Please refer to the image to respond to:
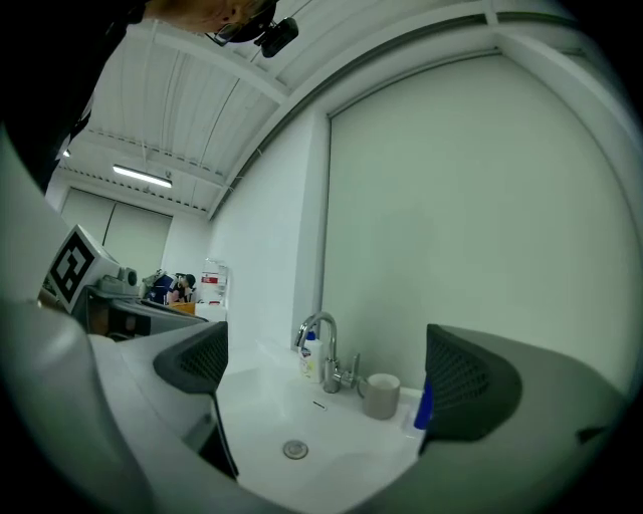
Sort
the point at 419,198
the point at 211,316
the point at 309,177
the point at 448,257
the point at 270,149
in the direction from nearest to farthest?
the point at 448,257 < the point at 419,198 < the point at 309,177 < the point at 211,316 < the point at 270,149

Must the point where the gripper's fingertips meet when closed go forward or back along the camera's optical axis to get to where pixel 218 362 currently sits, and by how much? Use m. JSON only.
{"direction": "back", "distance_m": 0.025}

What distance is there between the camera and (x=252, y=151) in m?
1.531

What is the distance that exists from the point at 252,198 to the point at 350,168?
999 millimetres

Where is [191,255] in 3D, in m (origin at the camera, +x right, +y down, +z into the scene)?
(-3.110, 0.046, 2.940)

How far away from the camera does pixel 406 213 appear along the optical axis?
1.748 ft

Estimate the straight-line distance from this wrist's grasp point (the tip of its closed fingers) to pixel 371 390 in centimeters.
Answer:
32.6

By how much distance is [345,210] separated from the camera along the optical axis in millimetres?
745

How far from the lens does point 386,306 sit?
51.3cm

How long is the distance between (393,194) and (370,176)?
0.577 ft

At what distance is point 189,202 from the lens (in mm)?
2806

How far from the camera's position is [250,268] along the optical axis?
100.1 cm

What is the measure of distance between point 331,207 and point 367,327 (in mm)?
622

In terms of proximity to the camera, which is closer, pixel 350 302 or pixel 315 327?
pixel 350 302

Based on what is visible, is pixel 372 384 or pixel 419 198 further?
pixel 419 198

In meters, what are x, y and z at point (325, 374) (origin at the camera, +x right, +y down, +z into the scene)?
(0.007, 0.356, 0.374)

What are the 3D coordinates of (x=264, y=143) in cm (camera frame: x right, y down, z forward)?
(-70.9, -135.6, 155.2)

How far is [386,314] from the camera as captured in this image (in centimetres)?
50.6

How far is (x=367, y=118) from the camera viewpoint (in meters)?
0.774

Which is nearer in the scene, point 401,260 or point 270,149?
point 401,260

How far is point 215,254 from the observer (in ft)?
6.881

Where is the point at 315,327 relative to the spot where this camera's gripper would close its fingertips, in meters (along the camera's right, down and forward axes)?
(-0.025, 0.306, 0.582)

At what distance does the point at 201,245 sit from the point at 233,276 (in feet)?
9.544

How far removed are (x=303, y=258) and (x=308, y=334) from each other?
343 millimetres

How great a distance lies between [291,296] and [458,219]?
701 mm

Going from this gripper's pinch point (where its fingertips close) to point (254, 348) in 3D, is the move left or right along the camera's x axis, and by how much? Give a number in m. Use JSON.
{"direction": "left", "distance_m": 0.325}

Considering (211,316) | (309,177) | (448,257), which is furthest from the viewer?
(211,316)
